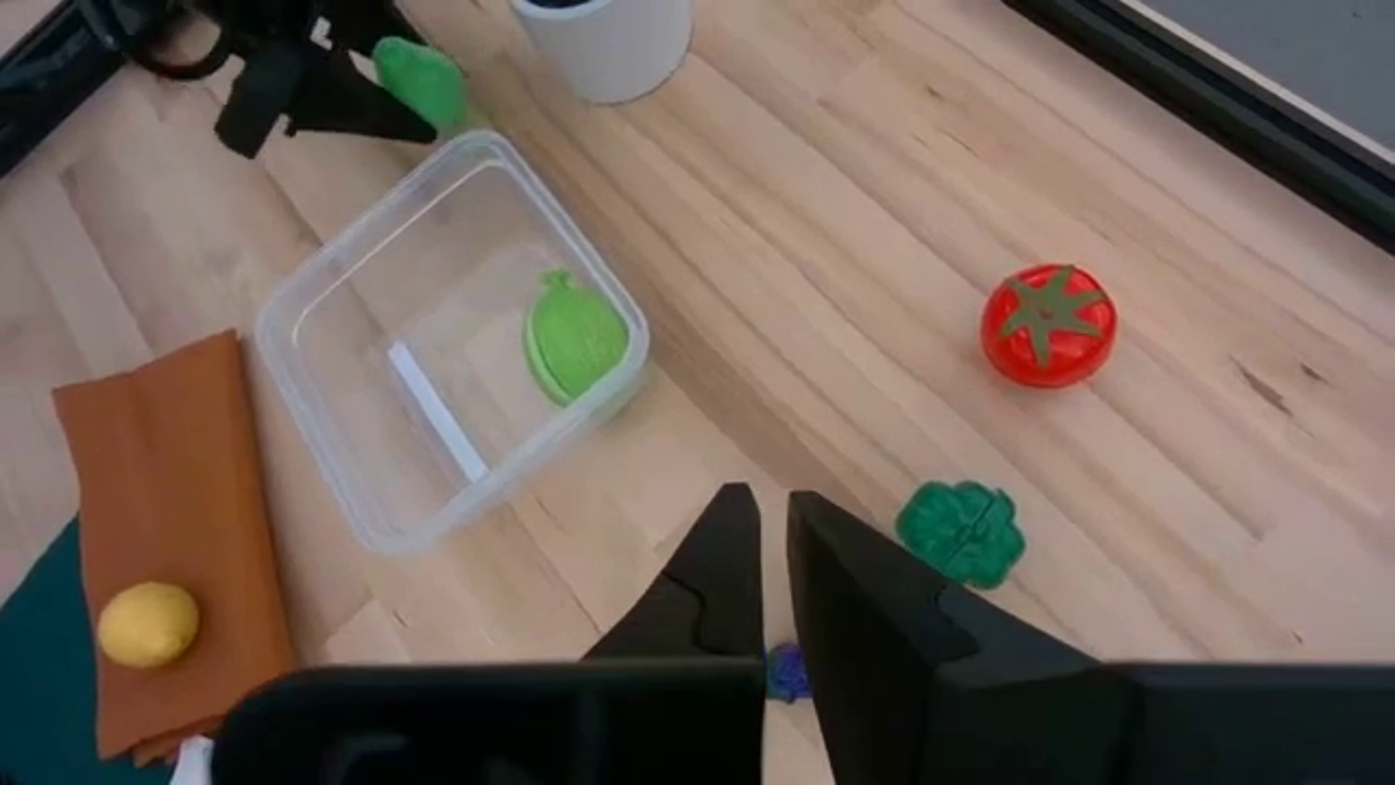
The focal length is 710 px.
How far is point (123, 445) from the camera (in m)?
0.43
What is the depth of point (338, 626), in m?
0.39
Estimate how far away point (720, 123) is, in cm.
41.5
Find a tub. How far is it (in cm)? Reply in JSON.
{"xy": [447, 325], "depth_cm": 42.1}
